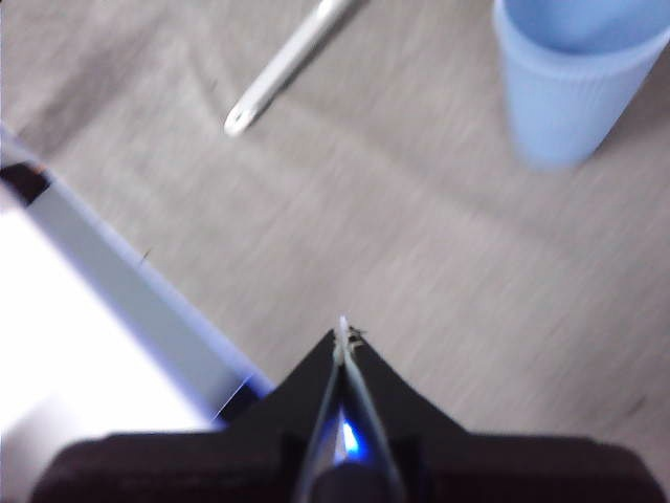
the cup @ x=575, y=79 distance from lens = 22 centimeters
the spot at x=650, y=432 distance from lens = 25 centimeters
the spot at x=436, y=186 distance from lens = 33 centimeters
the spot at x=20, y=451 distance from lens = 35 centimeters
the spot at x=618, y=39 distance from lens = 26 centimeters
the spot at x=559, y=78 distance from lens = 22 centimeters
